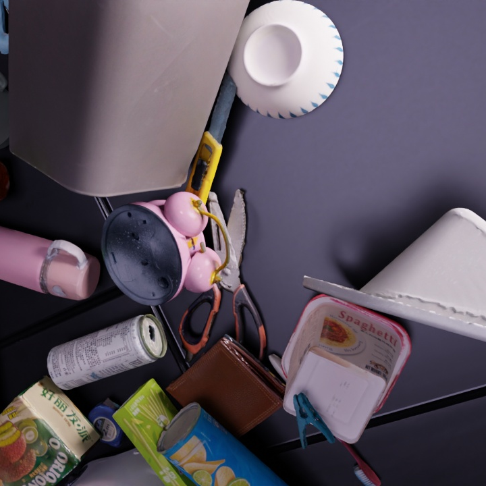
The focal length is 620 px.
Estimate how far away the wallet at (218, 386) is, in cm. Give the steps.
Endpoints: (197, 359), (261, 423)
Actual span ≈ 10.5 cm
Span in pixels = √((261 − 197)² + (423 − 359)²) = 91 px
Depth = focal length × actual span ÷ span in pixels = 620 × 10.5 ÷ 91 = 71.5 cm
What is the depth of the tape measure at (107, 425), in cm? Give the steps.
Endpoints: (109, 398), (109, 444)
Actual span ≈ 6.1 cm
Span in pixels = 444 − 398 = 46 px
Depth = focal length × actual span ÷ span in pixels = 620 × 6.1 ÷ 46 = 82.2 cm
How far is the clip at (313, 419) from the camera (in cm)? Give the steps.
Endpoints: (294, 394), (305, 448)
Actual span ≈ 5.1 cm
Span in pixels = √((305 − 294)² + (448 − 394)²) = 55 px
Depth = focal length × actual span ÷ span in pixels = 620 × 5.1 ÷ 55 = 57.5 cm
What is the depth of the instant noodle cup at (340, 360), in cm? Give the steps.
Endpoints: (353, 303), (292, 414)
Actual span ≈ 12.8 cm
Span in pixels = √((353 − 292)² + (414 − 303)²) = 127 px
Depth = focal length × actual span ÷ span in pixels = 620 × 12.8 ÷ 127 = 62.5 cm
